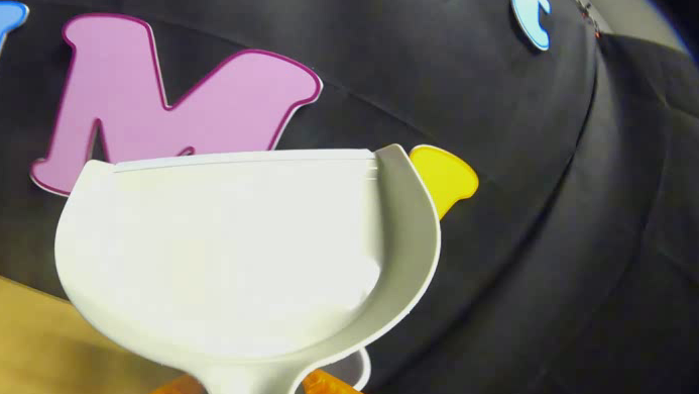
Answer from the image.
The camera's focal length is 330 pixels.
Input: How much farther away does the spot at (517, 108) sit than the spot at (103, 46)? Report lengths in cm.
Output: about 26.1 centimeters
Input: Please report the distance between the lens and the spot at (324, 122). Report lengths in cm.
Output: about 43.4 centimeters
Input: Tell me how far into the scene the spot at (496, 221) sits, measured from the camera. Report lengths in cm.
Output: about 62.8 centimeters
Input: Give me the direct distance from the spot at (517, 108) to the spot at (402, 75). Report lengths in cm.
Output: about 26.8 centimeters
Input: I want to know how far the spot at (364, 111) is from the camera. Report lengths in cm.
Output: about 44.8 centimeters
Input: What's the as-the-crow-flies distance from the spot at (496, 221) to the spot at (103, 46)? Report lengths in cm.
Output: about 75.3 centimeters
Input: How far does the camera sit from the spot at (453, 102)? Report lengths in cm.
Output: about 49.0 centimeters
